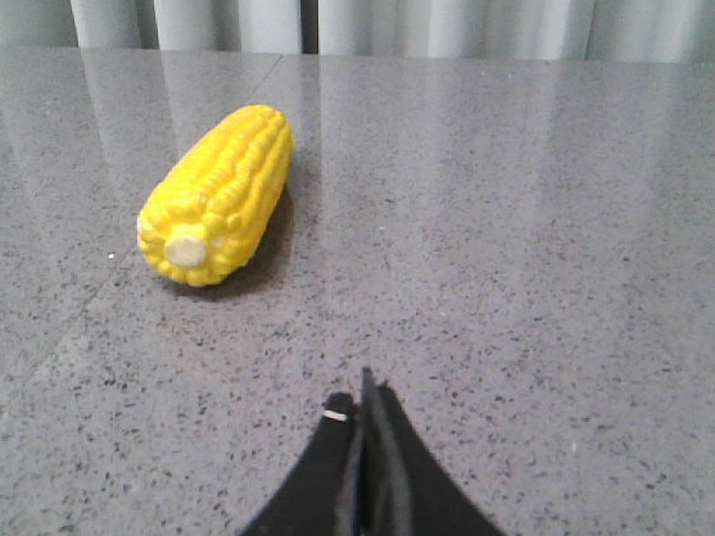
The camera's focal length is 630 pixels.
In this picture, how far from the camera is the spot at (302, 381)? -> 225 millimeters
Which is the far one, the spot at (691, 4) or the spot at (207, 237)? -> The spot at (691, 4)
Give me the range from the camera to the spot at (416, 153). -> 421 millimeters
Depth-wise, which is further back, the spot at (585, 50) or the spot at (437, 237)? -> The spot at (585, 50)
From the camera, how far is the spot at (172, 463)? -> 192 millimeters
